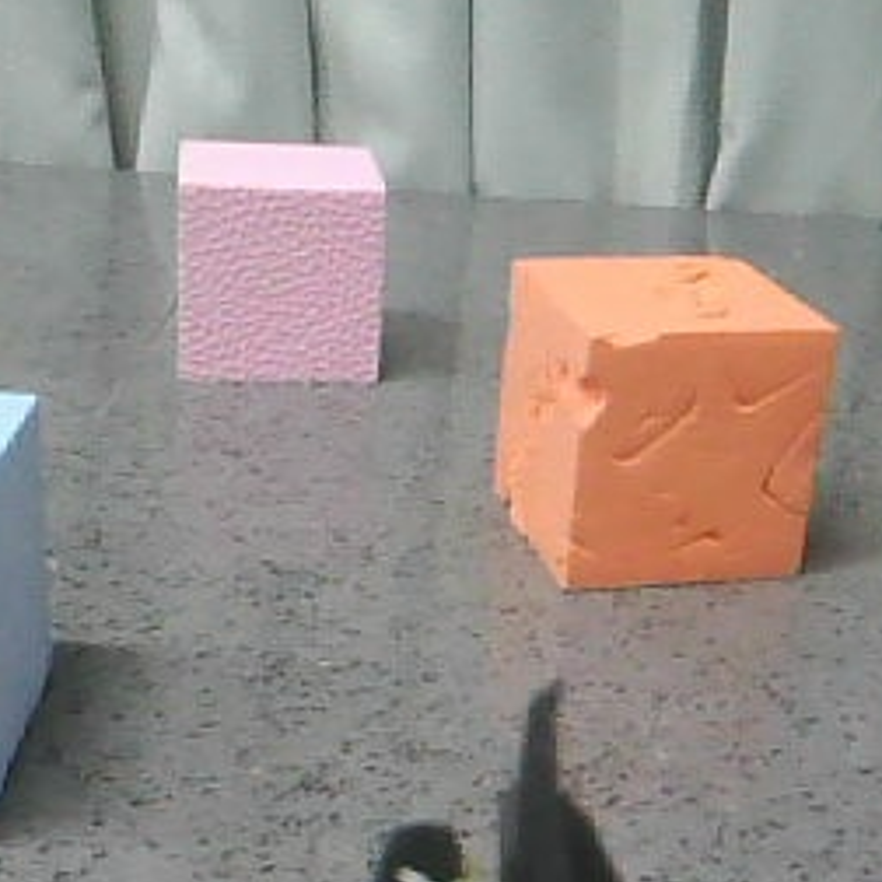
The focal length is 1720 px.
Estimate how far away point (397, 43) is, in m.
0.740
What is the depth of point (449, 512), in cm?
43.3
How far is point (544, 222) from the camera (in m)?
0.722
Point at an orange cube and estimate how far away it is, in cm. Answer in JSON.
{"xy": [663, 376], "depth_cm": 37.7}
